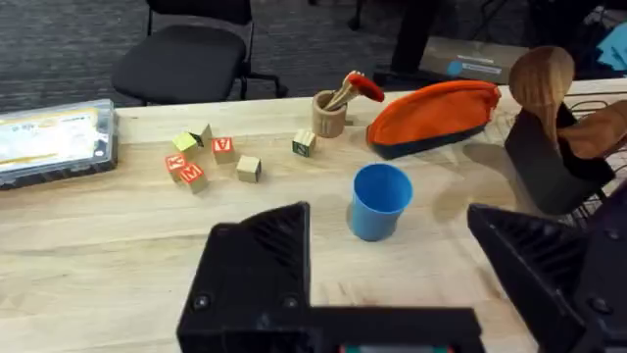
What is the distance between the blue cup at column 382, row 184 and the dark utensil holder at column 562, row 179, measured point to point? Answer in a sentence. That's roughly 23.0 cm.
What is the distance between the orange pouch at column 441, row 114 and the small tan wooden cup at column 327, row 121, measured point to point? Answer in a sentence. That's roughly 18.7 cm.
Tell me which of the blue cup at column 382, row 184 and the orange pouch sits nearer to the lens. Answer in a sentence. It looks like the blue cup is nearer.
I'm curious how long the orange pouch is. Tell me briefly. around 23.1 cm
